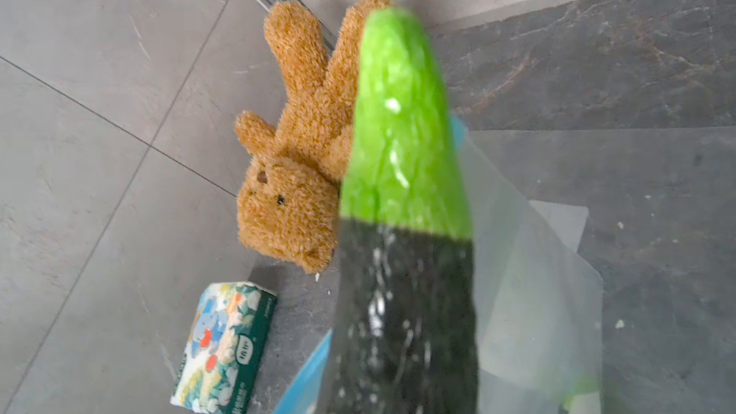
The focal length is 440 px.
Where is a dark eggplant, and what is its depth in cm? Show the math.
Location: (408, 299)
Edge pixels: (335, 307), (474, 309)
Size in the image = √((474 - 335)² + (309 - 307)²) = 139 px
Real size ≈ 2.3 cm
Depth = focal length · real size / size in the image = 440 · 2.3 / 139 = 7.3 cm
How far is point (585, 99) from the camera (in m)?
0.387
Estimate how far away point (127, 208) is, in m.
0.577
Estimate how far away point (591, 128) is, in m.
0.372
